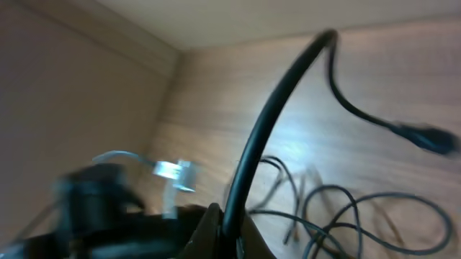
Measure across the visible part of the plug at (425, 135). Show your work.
Actual size ~ 3.4 cm
Edges: (421, 148), (428, 126)
Size in the image = sqrt((428 - 421)**2 + (148 - 126)**2) = 23 px
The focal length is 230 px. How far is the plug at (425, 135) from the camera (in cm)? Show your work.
Distance from the camera = focal length * actual size / size in the image = 230 * 3.4 / 23 = 34.0 cm
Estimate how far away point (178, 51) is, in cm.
89.0
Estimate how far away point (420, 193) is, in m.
0.326
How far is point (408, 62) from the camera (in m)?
0.378
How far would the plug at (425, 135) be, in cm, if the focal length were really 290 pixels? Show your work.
Distance from the camera = focal length * actual size / size in the image = 290 * 3.4 / 23 = 42.9 cm
